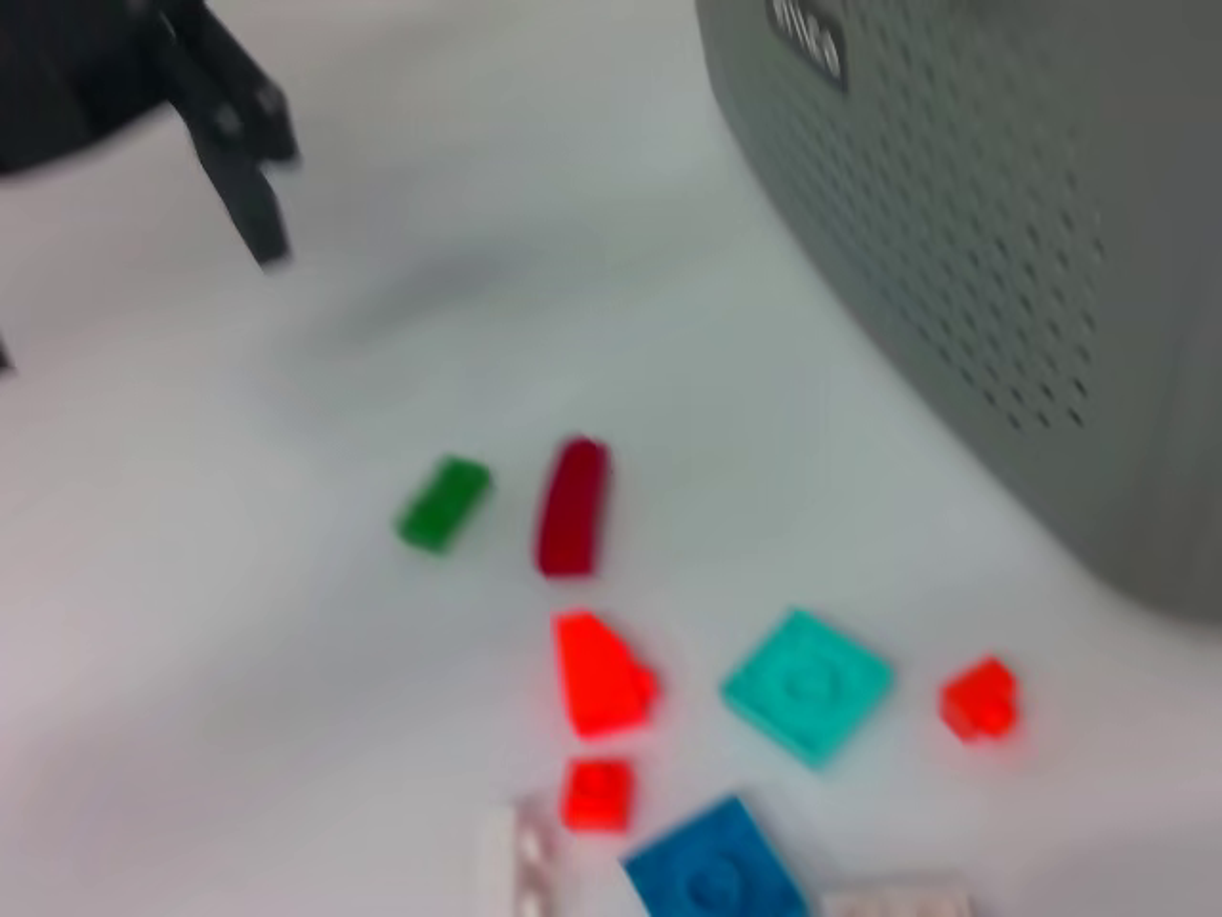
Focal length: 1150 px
I'd like the real length of the green block at 443,505, please. I need it in mm. Return JSON.
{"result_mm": 33}
distance camera the dark red block at 571,505
I need it in mm. Return JSON.
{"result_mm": 344}
How wide is the dark red block at 571,505 where the fingers would close on it (mm)? Return JSON.
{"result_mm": 18}
If I drew a straight line from the green block at 443,505 to the dark red block at 571,505, how long would it be (mm)? Return JSON.
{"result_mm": 43}
Could a parallel gripper set to 30 mm close around the green block at 443,505? Return JSON.
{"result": true}
Distance of the green block at 443,505 from the lens (mm)? Return JSON.
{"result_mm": 360}
